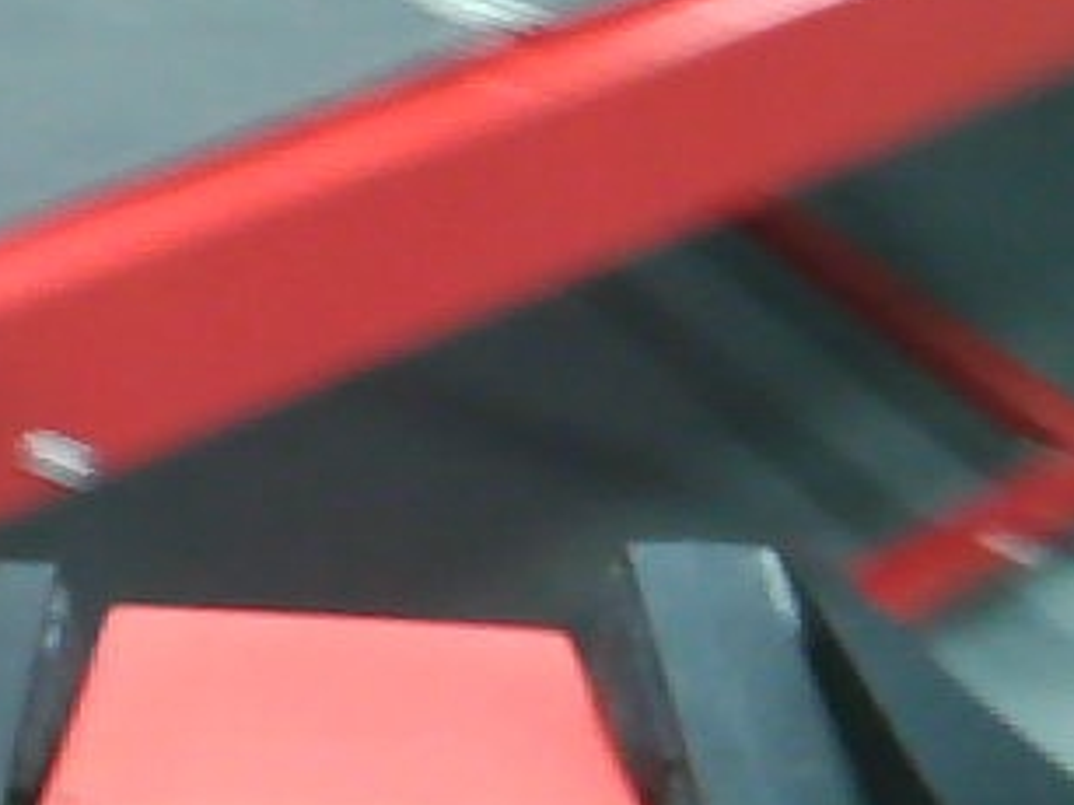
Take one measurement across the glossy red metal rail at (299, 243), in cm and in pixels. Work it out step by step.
True size ≈ 9.7 cm
Edges: (256, 139), (353, 372)
Apparent size = √((353 − 256)² + (372 − 139)²) = 252 px
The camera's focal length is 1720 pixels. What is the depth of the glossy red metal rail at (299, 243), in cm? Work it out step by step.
Distance from the camera = focal length × true size ÷ apparent size = 1720 × 9.7 ÷ 252 = 66.2 cm
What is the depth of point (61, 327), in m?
0.581
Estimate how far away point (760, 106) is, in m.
0.703
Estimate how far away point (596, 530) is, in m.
1.473
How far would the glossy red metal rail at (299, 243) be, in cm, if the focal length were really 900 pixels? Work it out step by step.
Distance from the camera = focal length × true size ÷ apparent size = 900 × 9.7 ÷ 252 = 34.6 cm
